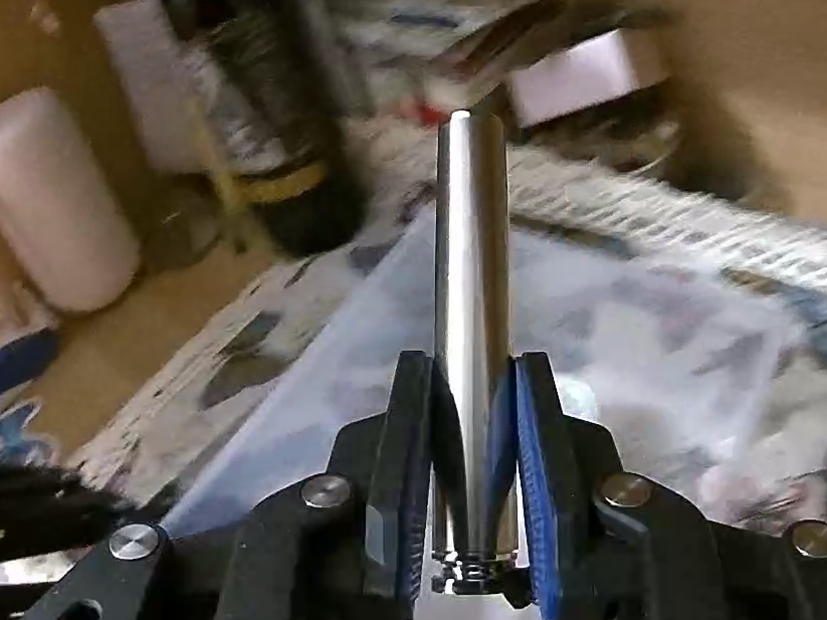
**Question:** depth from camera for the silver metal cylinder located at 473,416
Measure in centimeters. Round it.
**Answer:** about 10 centimeters

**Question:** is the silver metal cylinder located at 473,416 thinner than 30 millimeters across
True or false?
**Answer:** true

